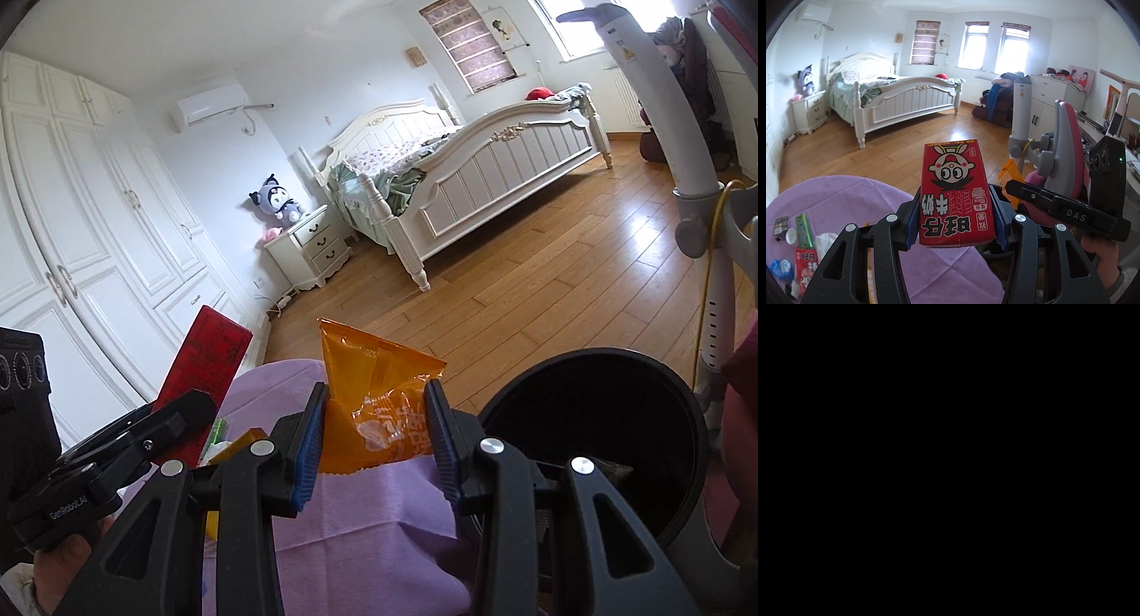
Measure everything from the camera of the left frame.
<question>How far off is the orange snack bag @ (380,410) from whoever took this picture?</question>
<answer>10.6 centimetres, roughly.</answer>
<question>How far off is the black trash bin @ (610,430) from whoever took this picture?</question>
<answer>31.6 centimetres, roughly.</answer>
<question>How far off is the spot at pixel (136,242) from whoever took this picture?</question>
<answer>119.7 centimetres, roughly.</answer>
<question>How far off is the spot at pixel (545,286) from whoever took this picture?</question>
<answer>113.4 centimetres, roughly.</answer>
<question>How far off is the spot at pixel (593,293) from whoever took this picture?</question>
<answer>94.4 centimetres, roughly.</answer>
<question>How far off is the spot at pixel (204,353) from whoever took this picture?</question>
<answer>12.7 centimetres, roughly.</answer>
